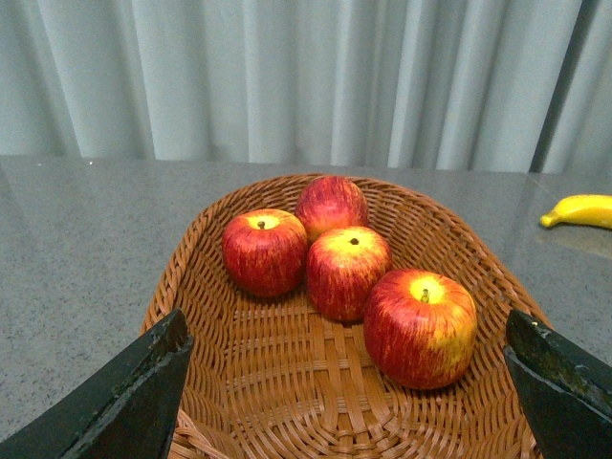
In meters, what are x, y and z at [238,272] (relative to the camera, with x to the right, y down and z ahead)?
(-0.052, 0.028, 0.294)

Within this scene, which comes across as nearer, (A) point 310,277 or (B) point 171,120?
(A) point 310,277

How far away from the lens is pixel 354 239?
29.2 centimetres

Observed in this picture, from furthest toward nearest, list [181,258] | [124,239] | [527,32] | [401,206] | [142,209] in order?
1. [527,32]
2. [142,209]
3. [124,239]
4. [401,206]
5. [181,258]

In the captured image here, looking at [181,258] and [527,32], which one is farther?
[527,32]

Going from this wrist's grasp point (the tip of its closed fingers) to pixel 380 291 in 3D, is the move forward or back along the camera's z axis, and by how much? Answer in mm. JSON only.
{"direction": "forward", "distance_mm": 137}

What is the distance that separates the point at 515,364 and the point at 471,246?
0.225 m

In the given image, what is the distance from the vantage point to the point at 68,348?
286mm

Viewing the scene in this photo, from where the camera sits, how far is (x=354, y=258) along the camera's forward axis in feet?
0.898

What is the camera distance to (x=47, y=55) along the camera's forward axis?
0.604 metres

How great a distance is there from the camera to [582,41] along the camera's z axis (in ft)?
1.781

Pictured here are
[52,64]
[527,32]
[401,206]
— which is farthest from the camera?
[52,64]

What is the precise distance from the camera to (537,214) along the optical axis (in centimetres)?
50.1

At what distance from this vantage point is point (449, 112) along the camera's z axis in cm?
61.3

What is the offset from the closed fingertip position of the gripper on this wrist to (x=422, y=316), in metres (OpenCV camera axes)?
(0.057, 0.024, 0.114)

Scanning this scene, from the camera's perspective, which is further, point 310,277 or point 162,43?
point 162,43

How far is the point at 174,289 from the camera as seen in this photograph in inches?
9.66

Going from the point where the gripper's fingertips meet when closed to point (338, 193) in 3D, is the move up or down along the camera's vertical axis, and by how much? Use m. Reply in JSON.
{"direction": "up", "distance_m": 0.058}

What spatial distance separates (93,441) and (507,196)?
1.964 feet

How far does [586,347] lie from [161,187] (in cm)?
52.2

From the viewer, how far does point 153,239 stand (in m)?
0.426

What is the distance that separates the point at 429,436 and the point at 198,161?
0.566 metres

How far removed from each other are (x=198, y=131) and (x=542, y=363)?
2.114 feet

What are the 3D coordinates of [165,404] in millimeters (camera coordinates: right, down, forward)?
(-31, 38, 85)

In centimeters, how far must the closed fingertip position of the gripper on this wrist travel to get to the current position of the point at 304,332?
19.5

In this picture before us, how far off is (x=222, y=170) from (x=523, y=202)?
17.88 inches

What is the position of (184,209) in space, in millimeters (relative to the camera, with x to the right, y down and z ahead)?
(-156, -32, 488)
